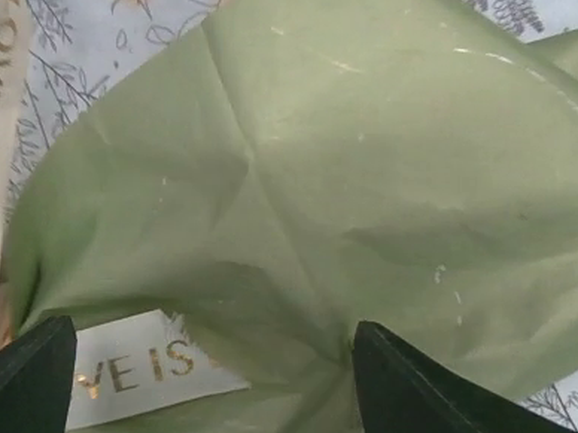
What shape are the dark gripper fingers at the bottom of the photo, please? Long and tapered, with rounded tips.
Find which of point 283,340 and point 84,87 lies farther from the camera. point 84,87
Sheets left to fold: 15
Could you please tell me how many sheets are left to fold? There are 15 sheets left to fold.
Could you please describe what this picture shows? A creased, pale green sheet of thin material lies over a white surface printed with leafy sprigs, with a white piece bearing gold letters near the bottom left and two dark gripper fingers at the lower edge.
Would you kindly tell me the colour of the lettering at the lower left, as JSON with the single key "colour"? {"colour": "gold"}
